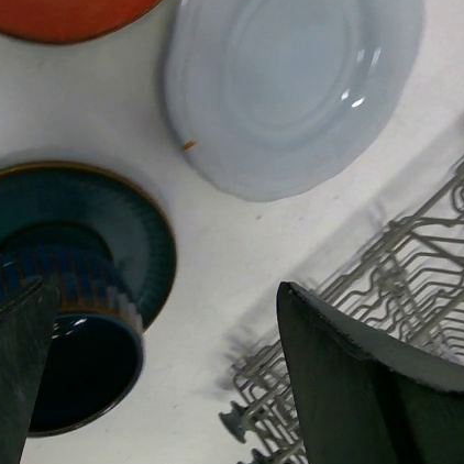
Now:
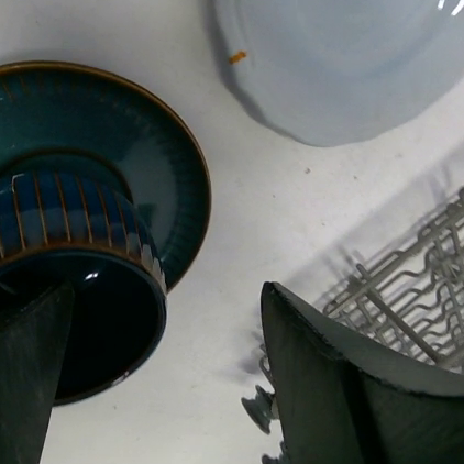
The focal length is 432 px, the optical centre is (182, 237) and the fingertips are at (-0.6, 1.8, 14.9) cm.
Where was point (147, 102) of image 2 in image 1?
[117, 183]
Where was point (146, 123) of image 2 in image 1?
[119, 196]
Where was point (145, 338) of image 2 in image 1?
[127, 374]
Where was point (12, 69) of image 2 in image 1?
[11, 171]
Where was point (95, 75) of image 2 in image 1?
[75, 168]
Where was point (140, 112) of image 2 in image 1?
[112, 190]
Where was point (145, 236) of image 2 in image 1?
[123, 288]
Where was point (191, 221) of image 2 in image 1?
[161, 268]
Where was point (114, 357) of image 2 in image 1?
[100, 392]
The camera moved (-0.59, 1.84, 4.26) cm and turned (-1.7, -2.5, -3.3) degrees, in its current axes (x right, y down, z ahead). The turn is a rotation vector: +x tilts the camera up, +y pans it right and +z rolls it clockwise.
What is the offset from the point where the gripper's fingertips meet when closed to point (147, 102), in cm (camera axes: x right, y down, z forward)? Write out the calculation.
Same point in image 1: (117, 183)
Lens distortion: small
Corrected for the turn = (117, 183) rotated by (1.7, 2.5, 3.3) degrees = (139, 167)
Parallax in y = 167 - 102 = 65 px
Pixels from centre = 167 - 237 = -70 px
Depth = (focal length * move down - pixels from centre * move ahead) / parallax = (432 * 1.84 - (-70) * 4.26) / 65 = (794.88 - (-298.2)) / 65 = 1093.08 / 65 = 16.8 cm
Right of the camera = (x - centre x) * depth / focal length = (147 - 182) * 16.8 / 432 = -1.4 cm
Down from the camera = (y - centre y) * depth / focal length = (102 - 237) * 16.8 / 432 = -5.2 cm
From the fingertips = (right, down, depth) - fingertips = (-1.4, -5.2, 16.8) - (-0.6, 1.8, 14.9) = (-0.8, -7.0, 1.9) cm
Is that point where the fingertips would close? no
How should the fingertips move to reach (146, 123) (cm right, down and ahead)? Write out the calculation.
Same point in image 1: (119, 196)
Lens distortion: small
Corrected for the turn = (119, 196) rotated by (1.7, 2.5, 3.3) degrees = (141, 180)
Parallax in y = 180 - 123 = 57 px
Pixels from centre = 180 - 237 = -57 px
Depth = (focal length * move down - pixels from centre * move ahead) / parallax = (432 * 1.84 - (-57) * 4.26) / 57 = (794.88 - (-242.82)) / 57 = 1037.7 / 57 = 18.2 cm
Right of the camera = (x - centre x) * depth / focal length = (146 - 182) * 18.2 / 432 = -1.5 cm
Down from the camera = (y - centre y) * depth / focal length = (123 - 237) * 18.2 / 432 = -4.8 cm
From the fingertips = (right, down, depth) - fingertips = (-1.5, -4.8, 18.2) - (-0.6, 1.8, 14.9) = (-0.9, -6.6, 3.3) cm
Is that point where the fingertips would close? no
